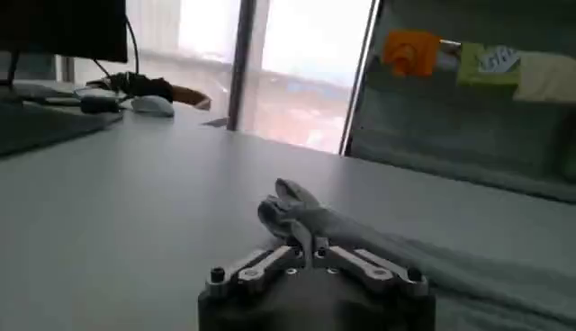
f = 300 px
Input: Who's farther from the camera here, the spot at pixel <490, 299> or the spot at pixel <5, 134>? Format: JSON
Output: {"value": "spot at pixel <5, 134>"}
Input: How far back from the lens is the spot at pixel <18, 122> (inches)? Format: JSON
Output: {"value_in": 16.5}
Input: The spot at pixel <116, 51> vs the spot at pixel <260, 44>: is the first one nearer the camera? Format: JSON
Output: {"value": true}
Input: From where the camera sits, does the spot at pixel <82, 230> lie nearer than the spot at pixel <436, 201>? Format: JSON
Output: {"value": true}
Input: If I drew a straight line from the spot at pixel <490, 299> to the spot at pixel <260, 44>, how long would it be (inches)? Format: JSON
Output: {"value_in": 67.8}
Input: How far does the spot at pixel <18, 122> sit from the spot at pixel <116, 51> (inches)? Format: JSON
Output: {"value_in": 20.6}
